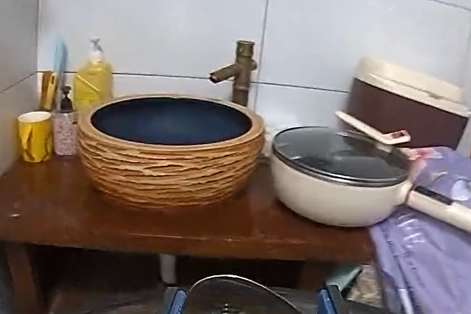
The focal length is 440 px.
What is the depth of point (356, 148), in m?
0.879
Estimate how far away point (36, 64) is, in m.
1.017
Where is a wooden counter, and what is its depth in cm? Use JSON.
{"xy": [84, 219], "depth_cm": 76.8}
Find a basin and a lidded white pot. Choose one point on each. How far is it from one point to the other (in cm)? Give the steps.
Basin: pixel (171, 150), depth ~ 72.2 cm
Lidded white pot: pixel (338, 179), depth ~ 75.7 cm
Offset in the image plane ~ 28.7 cm
Depth offset = 75.7 - 72.2 = 3.5 cm
Total distance = sqrt(offset in the image plane**2 + depth offset**2) = sqrt(28.7**2 + 3.5**2) = 28.9 cm
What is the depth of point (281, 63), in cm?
110.7
